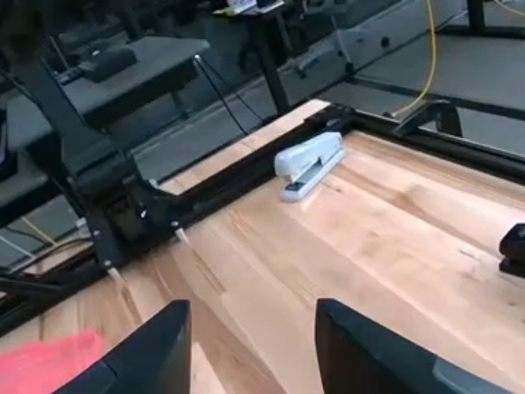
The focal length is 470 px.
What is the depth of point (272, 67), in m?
2.859
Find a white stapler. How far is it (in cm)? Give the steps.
Location: (310, 162)
Edge pixels: (302, 143), (318, 180)
Size in the image = √((318 − 302)² + (180 − 143)²) = 40 px
Actual size ≈ 5.5 cm
Distance from the camera = focal length × actual size ÷ size in the image = 470 × 5.5 ÷ 40 = 64.6 cm
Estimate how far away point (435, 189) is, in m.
0.531
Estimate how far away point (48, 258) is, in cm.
79.0
